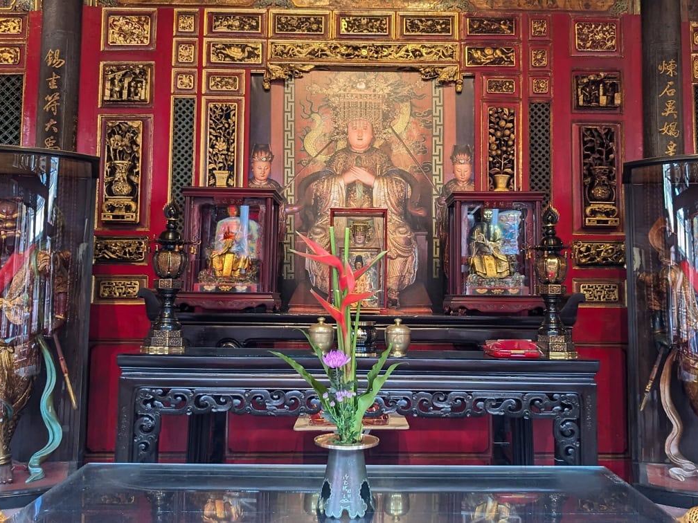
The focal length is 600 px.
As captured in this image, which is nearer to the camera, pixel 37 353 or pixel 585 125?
pixel 37 353

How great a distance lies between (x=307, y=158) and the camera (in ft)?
14.9

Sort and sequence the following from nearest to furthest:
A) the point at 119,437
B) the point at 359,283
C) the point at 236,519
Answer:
1. the point at 236,519
2. the point at 119,437
3. the point at 359,283

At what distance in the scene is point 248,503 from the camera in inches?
61.8

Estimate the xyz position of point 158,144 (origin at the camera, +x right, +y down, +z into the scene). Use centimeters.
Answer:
(-139, -86, 450)

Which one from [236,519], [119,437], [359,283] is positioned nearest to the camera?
[236,519]

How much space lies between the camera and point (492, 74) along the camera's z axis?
4496 mm

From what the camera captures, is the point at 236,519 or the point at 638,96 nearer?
the point at 236,519

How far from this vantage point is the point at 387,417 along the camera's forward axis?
4067mm

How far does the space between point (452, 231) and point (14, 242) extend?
2.62 metres

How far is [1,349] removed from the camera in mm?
3211

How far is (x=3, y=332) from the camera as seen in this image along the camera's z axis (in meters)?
3.20

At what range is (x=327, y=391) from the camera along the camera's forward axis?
1.53 m

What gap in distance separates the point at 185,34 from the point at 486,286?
292cm

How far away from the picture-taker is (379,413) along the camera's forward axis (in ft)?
9.00

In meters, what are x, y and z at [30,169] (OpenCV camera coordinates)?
(-1.74, -0.50, 3.38)

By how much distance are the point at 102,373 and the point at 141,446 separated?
5.96ft

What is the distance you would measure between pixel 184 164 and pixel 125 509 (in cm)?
330

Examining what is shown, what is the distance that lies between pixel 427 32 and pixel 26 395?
359cm

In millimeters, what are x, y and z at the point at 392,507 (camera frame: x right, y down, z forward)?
(111, 626, 1533)

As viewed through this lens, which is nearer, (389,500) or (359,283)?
(389,500)

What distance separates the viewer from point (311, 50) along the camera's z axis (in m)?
4.54

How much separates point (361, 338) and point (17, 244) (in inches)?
74.2
